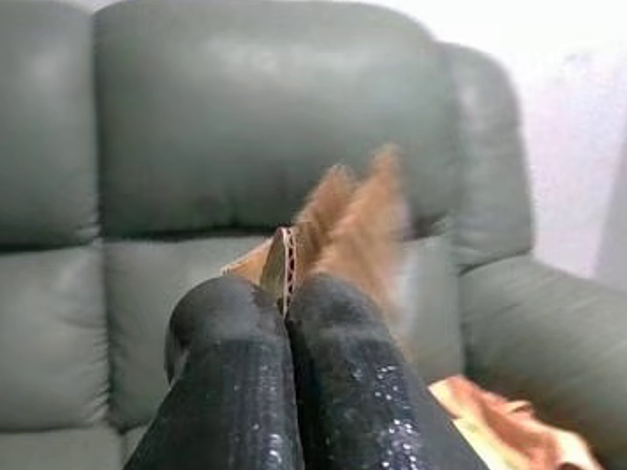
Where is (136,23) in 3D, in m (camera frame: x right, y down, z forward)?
(-0.240, -0.286, 0.955)

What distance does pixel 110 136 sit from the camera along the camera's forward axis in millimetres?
918

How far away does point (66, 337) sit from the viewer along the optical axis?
88.5cm

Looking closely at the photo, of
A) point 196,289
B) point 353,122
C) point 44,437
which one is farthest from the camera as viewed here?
point 353,122

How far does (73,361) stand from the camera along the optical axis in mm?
881

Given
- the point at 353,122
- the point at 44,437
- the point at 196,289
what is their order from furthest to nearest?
the point at 353,122, the point at 44,437, the point at 196,289

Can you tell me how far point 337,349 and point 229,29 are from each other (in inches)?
37.47

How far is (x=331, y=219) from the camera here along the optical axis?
0.129m

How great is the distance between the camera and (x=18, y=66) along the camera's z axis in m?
0.880

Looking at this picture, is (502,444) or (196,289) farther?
(502,444)

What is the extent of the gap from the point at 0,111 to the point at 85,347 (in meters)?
0.318

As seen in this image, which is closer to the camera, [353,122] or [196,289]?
[196,289]

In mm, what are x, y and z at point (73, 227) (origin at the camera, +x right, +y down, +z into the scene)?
(-316, -9, 916)

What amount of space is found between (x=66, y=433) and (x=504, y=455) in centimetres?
53.0

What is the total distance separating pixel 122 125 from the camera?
36.08 inches

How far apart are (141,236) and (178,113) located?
6.78 inches

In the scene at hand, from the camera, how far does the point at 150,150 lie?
0.919 m

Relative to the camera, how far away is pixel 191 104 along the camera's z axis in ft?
3.035

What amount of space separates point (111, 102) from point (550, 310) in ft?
2.122

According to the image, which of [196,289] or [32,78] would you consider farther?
[32,78]

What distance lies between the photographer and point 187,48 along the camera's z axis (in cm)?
94.0

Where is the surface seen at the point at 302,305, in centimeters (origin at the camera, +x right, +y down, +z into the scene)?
(-0.2, 0.9, 9.1)

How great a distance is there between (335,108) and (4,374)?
0.550 meters
